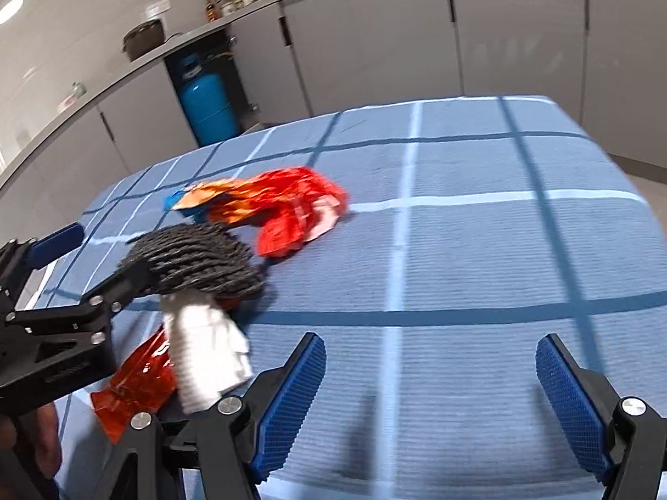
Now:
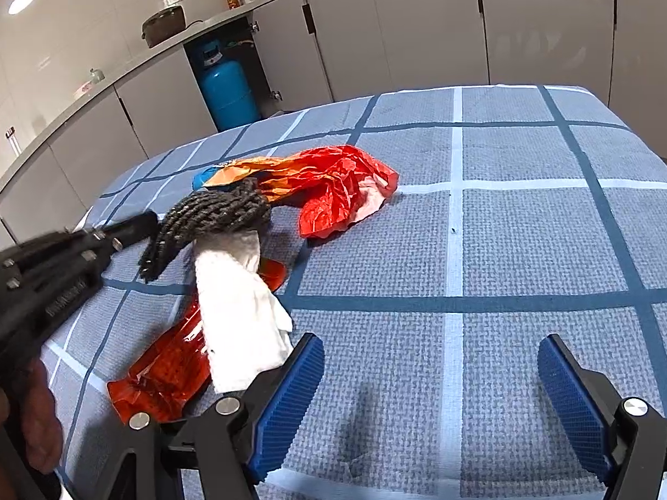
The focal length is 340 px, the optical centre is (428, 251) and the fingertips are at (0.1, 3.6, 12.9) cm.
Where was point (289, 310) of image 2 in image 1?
[245, 328]
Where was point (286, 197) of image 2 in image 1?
[248, 217]
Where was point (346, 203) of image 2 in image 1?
[300, 223]
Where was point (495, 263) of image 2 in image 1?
[436, 278]
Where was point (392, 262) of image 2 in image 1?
[340, 278]
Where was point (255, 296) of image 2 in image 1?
[211, 321]
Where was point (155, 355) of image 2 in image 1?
[131, 367]
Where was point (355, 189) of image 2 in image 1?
[310, 208]
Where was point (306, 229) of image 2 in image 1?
[264, 249]
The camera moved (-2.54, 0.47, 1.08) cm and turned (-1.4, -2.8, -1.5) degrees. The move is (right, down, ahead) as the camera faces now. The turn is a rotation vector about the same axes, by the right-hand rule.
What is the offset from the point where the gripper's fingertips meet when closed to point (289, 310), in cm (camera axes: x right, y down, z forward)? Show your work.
Same point in image 1: (245, 328)
Lens distortion: too large to triangulate
Estimated depth ≈ 19.5 cm
Right of the camera ≈ -8.6 cm
Down from the camera ≈ 3.7 cm
Offset = (right, down, depth) - fingertips = (-8.6, 3.7, 19.5) - (0.1, 3.6, 12.9) = (-8.7, 0.1, 6.6) cm
Between the fingers? no
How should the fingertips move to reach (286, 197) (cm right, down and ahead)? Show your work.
Same point in image 1: (248, 217)
Lens distortion: too large to triangulate
Estimated depth ≈ 27.0 cm
Right of the camera ≈ -12.2 cm
Down from the camera ≈ -4.7 cm
Offset = (right, down, depth) - fingertips = (-12.2, -4.7, 27.0) - (0.1, 3.6, 12.9) = (-12.3, -8.3, 14.1) cm
Between the fingers? no
